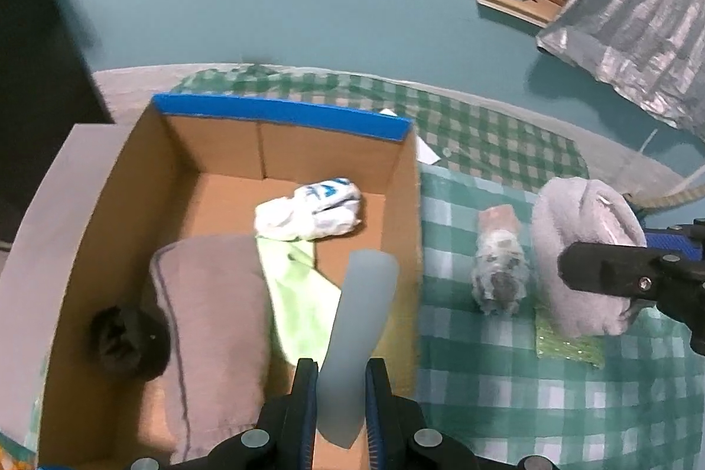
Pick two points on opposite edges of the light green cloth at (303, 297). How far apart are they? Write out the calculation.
Physical span ≈ 10.5 cm
Endpoints: (293, 241), (316, 361)
Apparent span = √((316 - 293)² + (361 - 241)²) = 122 px
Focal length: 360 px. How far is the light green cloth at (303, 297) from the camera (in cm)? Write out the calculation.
Distance from the camera = focal length × physical span / apparent span = 360 × 10.5 / 122 = 31.0 cm
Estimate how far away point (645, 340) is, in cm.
33.9
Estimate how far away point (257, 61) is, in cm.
79.7
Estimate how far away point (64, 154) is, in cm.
34.8
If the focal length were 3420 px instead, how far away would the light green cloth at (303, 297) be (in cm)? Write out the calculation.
Distance from the camera = focal length × physical span / apparent span = 3420 × 10.5 / 122 = 294.3 cm
